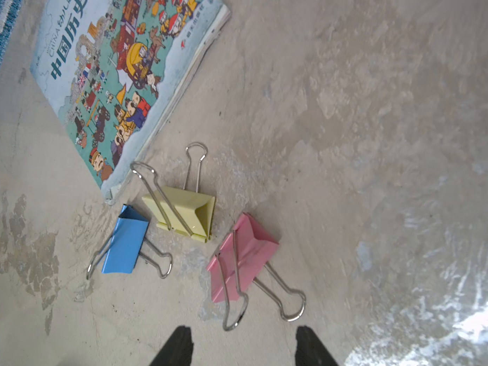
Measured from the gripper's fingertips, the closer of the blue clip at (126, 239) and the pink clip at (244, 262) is the pink clip.
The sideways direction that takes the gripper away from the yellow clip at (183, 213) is right.
